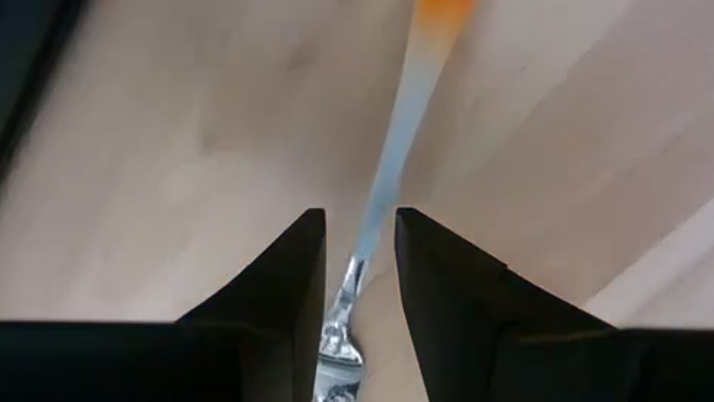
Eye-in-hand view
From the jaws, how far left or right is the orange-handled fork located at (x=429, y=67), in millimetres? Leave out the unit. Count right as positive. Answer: 15
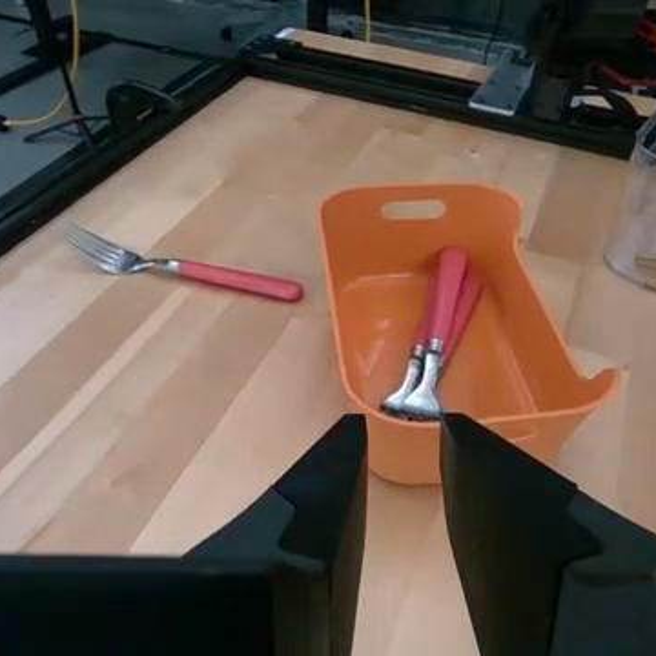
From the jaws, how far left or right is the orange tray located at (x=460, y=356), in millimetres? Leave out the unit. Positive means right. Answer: 68
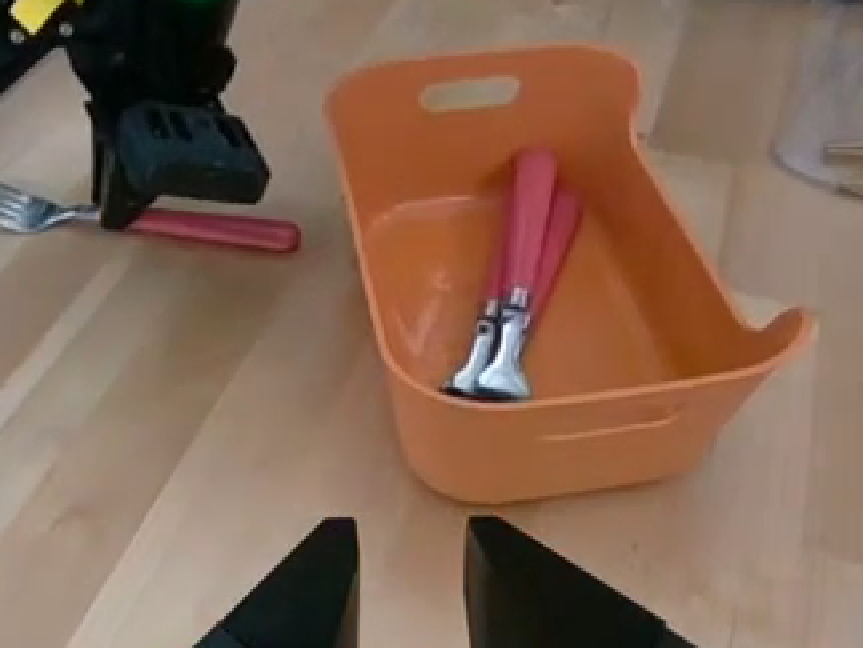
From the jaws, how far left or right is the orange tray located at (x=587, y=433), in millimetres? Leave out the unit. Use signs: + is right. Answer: 77
